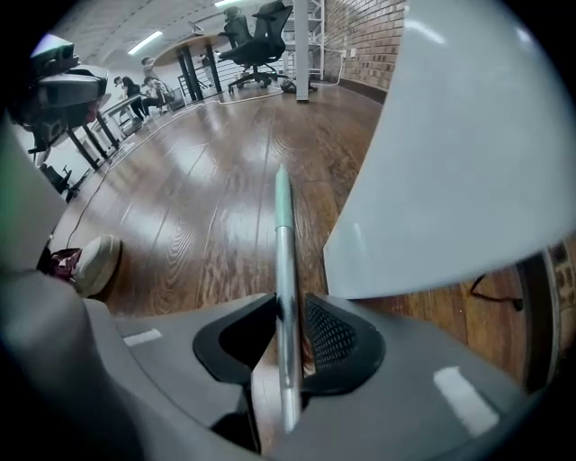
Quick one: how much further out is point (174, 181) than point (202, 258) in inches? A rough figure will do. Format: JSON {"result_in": 3}
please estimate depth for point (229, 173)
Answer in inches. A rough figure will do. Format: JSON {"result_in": 9}
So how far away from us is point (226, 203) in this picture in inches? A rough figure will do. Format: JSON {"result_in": 7}
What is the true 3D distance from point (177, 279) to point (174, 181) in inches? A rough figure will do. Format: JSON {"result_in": 9}
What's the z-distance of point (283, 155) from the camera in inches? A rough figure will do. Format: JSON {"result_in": 10}
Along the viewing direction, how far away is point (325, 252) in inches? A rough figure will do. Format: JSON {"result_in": 5}
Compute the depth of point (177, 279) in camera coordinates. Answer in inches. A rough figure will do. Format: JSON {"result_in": 5}
